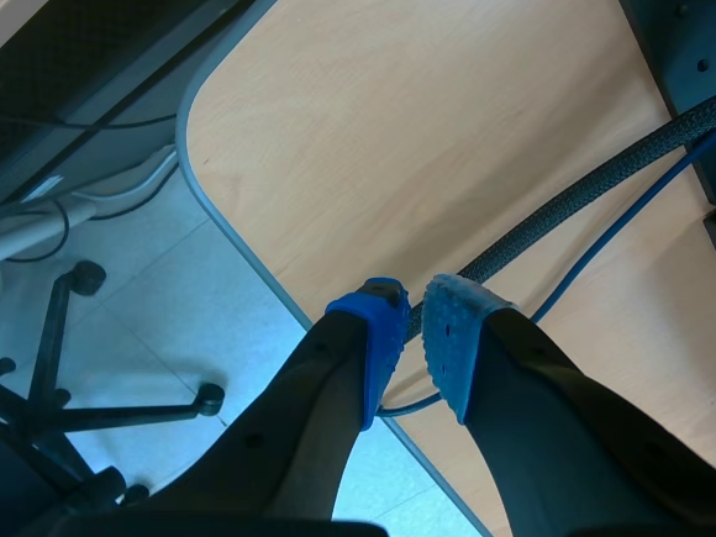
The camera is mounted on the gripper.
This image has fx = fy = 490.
* **farther of the spot at pixel 389,409 and the spot at pixel 620,426:** The spot at pixel 389,409.
* **sensor-to-spot at pixel 520,296 distance:** 11 inches.
* **closest between the spot at pixel 330,473 and the spot at pixel 383,70:** The spot at pixel 330,473.
* **lens-to-spot at pixel 479,103 distance:** 10 inches.
